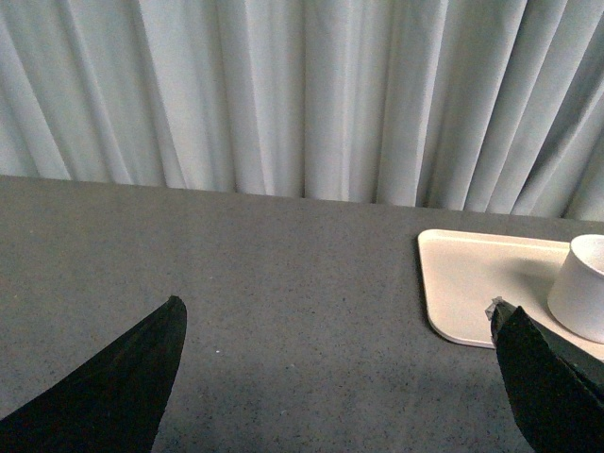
Query: How far is the spot at column 214, row 125 from where the picture was taken?
Options: 18 cm | 35 cm | 9 cm | 67 cm
Result: 67 cm
Query: How far back from the lens is the spot at column 289, row 411?
Options: 111 cm | 33 cm | 61 cm
Result: 33 cm
Query: What is the distance between the camera and the spot at column 275, row 28?
Options: 239 cm | 57 cm | 116 cm | 27 cm
Result: 57 cm
Query: Tell me if the spot at column 309, row 146 is beyond 100 cm from the camera.
Options: Yes | No
Result: No
